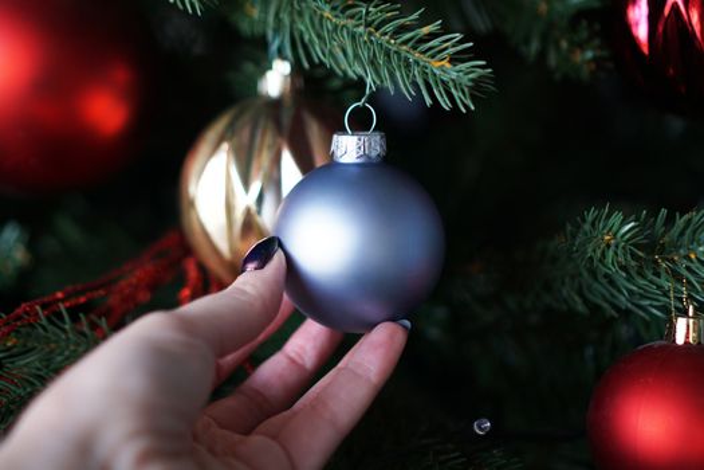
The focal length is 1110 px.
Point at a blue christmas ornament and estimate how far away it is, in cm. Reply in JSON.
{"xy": [360, 239], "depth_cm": 36.7}
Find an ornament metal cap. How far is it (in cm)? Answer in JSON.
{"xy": [358, 147], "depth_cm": 38.6}
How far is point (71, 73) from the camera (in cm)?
45.6
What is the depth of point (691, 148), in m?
0.571
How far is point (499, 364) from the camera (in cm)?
51.4
